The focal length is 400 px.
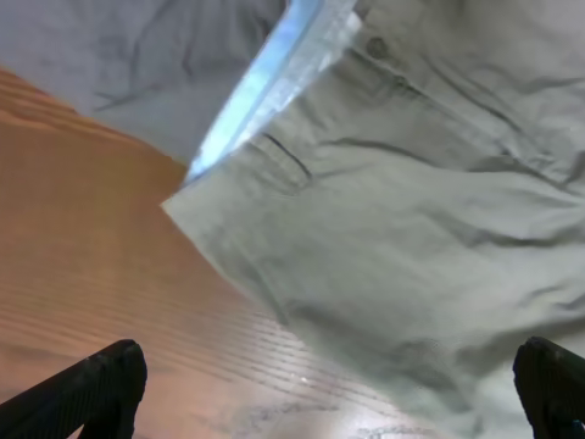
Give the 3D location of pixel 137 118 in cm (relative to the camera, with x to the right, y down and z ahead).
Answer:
(-11.4, -7.4, 30.4)

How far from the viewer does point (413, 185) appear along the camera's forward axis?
0.31 metres

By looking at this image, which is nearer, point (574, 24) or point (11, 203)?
point (574, 24)

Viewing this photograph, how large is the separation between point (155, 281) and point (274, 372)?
0.13m

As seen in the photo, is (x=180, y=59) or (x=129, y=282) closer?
(x=180, y=59)

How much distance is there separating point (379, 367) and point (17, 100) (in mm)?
382

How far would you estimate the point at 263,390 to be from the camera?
1.096 feet

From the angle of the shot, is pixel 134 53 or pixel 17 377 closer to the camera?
pixel 134 53

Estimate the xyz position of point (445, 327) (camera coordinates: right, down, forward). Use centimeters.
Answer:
(12.3, 8.7, 30.6)

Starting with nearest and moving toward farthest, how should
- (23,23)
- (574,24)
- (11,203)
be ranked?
(574,24) < (23,23) < (11,203)

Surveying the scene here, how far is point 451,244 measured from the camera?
30.3 centimetres

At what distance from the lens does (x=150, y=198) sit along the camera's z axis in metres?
0.34

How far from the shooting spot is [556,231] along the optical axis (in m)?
0.29

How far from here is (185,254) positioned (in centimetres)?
34.1

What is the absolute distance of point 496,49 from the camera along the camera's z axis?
0.29 meters

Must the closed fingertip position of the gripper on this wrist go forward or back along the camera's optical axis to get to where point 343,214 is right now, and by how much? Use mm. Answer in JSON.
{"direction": "forward", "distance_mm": 223}

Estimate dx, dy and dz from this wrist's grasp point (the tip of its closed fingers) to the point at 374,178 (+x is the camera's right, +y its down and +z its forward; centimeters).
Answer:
(5.8, -6.6, 21.7)

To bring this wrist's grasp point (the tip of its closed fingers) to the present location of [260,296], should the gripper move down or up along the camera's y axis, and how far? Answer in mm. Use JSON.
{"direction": "down", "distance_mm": 30}

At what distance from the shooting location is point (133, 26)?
0.30 metres

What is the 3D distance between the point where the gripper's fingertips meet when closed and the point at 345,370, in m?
0.25

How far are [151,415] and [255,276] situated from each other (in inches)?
6.04

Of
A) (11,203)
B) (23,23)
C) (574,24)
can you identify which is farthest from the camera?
(11,203)

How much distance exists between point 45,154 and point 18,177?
0.03 meters

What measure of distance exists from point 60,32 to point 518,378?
1.148 ft

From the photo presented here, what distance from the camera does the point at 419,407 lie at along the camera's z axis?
312mm

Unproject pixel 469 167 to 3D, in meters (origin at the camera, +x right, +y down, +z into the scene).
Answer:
(0.139, -0.041, 0.299)

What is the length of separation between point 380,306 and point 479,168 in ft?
0.44
